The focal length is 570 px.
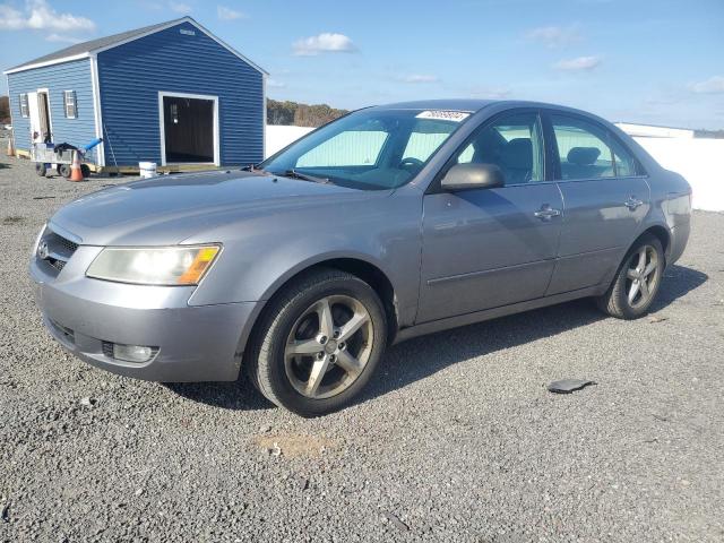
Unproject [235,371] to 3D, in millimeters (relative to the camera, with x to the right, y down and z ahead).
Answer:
(-622, 494, 2832)

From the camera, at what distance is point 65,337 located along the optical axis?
2.92m

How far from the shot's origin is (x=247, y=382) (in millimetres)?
3461

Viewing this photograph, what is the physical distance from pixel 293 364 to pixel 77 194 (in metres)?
11.1

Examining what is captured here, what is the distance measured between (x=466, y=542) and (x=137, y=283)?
1772mm

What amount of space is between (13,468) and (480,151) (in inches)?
122

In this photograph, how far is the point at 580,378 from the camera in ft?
12.4

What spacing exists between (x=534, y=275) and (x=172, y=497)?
2693mm

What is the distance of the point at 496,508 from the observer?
2.44m

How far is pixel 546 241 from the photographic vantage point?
3957 millimetres

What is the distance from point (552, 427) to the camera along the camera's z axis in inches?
123

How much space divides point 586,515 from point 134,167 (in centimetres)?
1776

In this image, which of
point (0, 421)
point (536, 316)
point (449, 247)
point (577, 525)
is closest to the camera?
point (577, 525)

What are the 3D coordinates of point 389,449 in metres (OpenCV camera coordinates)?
(0.14, 0.88, 2.84)

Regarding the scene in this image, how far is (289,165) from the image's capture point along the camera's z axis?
4082 millimetres

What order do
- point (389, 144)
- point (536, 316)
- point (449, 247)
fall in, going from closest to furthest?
1. point (449, 247)
2. point (389, 144)
3. point (536, 316)

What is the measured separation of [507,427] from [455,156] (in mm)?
1612

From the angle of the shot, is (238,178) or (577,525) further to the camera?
(238,178)

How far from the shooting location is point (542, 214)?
3.90 m

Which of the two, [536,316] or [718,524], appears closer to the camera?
[718,524]

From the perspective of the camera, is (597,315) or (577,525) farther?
(597,315)

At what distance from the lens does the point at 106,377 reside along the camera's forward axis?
11.0 ft

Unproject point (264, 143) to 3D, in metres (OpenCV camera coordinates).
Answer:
(-3.57, -4.68, 20.95)
